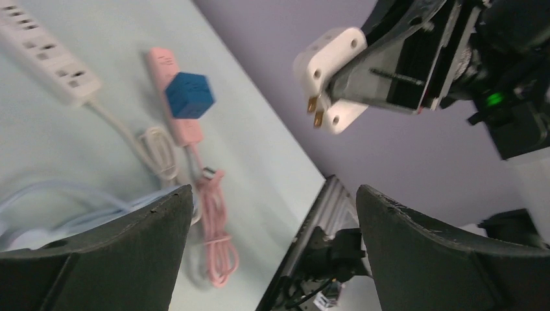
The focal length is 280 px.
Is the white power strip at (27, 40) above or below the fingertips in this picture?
Above.
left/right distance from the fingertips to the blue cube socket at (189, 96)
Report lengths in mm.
Left by 144 mm.
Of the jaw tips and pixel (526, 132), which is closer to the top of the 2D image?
Pixel (526, 132).
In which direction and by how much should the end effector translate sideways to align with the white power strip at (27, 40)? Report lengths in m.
Left by 0.339 m.
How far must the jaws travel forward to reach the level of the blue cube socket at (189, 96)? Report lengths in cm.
Approx. 29.4 cm.
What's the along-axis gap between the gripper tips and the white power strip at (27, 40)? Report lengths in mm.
Approx. 284 mm.
